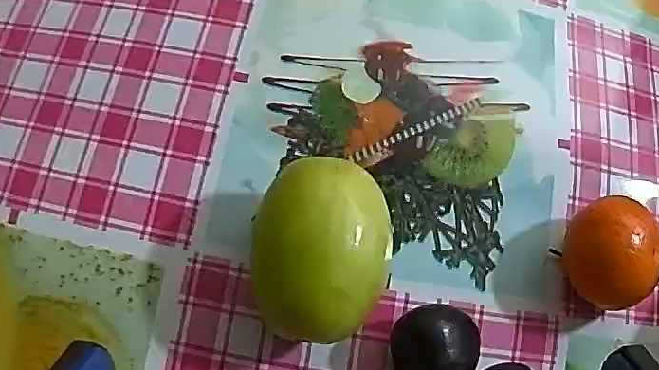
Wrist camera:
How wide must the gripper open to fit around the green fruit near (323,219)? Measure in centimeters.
3.6 cm

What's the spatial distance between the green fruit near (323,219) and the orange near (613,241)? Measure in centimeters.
8.8 cm

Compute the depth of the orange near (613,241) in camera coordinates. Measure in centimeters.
16.2 cm

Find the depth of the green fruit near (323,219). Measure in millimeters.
147 mm

